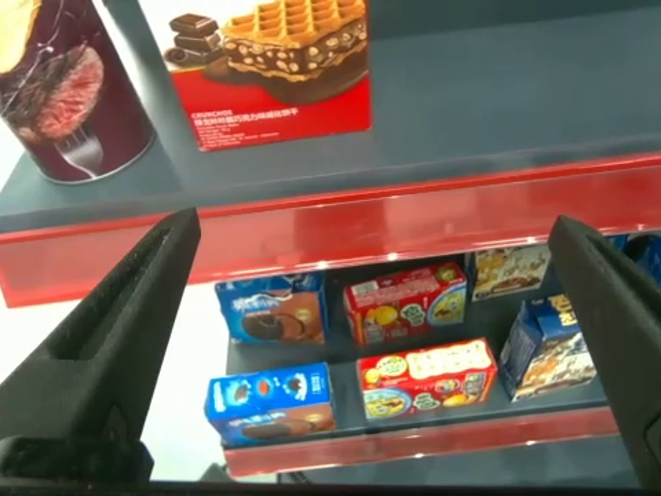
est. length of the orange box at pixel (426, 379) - 136 millimeters
